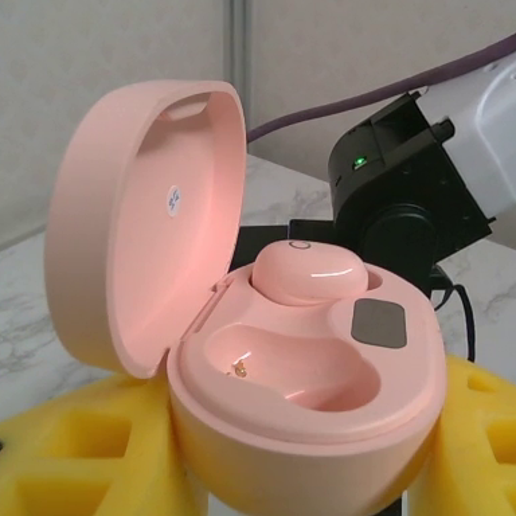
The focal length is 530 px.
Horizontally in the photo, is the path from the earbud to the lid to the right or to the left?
Left

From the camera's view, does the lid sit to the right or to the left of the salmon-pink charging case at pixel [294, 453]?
Left

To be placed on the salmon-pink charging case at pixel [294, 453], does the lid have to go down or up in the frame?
Down

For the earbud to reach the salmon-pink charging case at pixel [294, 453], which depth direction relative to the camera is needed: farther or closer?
Closer

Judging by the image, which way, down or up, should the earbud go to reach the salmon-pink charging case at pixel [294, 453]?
Down

